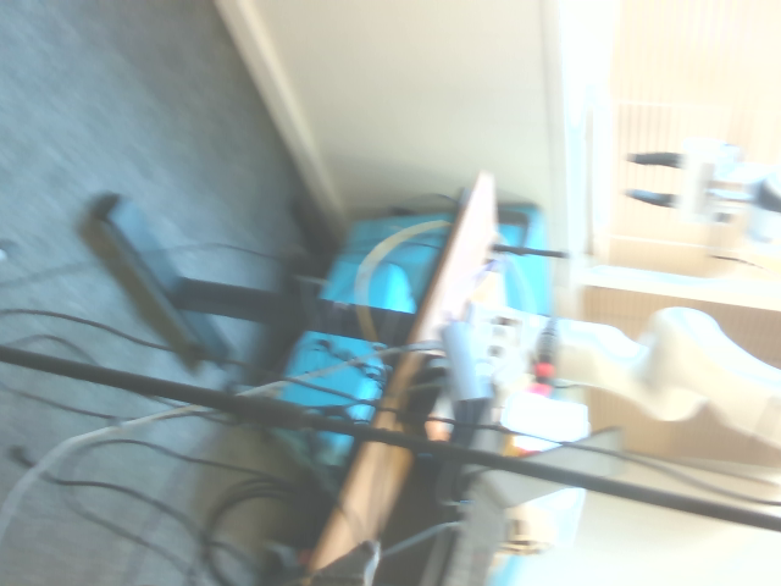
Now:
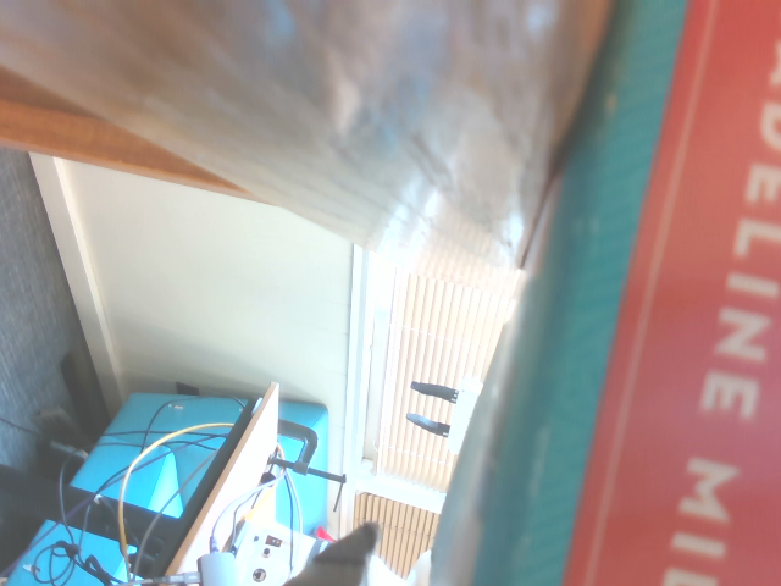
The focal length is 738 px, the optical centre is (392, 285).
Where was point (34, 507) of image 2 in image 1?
[291, 321]
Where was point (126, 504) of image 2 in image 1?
[363, 306]
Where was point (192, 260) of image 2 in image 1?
[380, 80]
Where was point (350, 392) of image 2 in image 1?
[561, 186]
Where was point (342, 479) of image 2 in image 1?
[563, 256]
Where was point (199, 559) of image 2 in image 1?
[438, 328]
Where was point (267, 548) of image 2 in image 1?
[501, 328]
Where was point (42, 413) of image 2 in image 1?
[280, 249]
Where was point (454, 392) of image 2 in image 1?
[674, 158]
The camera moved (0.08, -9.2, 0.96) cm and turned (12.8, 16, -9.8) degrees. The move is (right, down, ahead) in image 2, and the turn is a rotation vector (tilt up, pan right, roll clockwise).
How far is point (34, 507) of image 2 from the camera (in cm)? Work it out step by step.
In image 1: (291, 321)
Lens distortion: small
With the camera's turn undone = (291, 321) rotated by (-12.8, -16, 9.8) degrees = (38, 462)
Disparity in y = 462 - 507 = -45 px
Pixels from centre = 462 - 285 = 177 px
Depth = (focal length * move down - pixels from centre * move ahead) / disparity = (738 * (-9.2) - 177 * 0.96) / (-45) = (-6789.6 - 169.92) / (-45) = -6959.52 / (-45) = 154.7 cm
